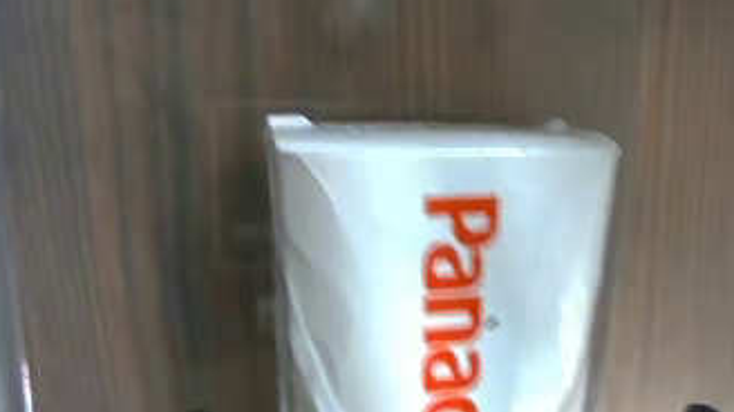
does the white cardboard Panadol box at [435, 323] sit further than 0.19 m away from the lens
No.

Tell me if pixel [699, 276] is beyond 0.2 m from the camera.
No.

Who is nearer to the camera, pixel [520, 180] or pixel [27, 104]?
pixel [520, 180]

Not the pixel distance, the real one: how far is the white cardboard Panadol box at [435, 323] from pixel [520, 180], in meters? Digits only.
0.024

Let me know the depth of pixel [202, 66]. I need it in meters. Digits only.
0.125

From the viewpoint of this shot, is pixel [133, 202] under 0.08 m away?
No.

